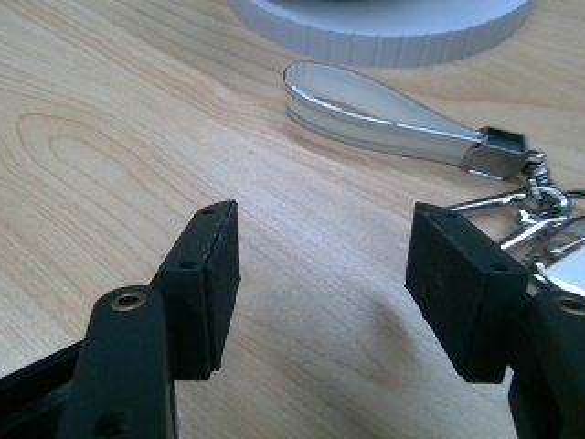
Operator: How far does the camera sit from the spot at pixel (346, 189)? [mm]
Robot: about 142mm
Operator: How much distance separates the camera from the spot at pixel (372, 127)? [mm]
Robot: about 140mm
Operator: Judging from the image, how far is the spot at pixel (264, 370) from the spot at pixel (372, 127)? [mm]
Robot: about 88mm
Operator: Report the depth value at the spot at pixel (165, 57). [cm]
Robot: about 18.4cm
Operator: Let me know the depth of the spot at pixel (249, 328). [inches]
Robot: about 4.6in
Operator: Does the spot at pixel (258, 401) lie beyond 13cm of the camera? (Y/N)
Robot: N
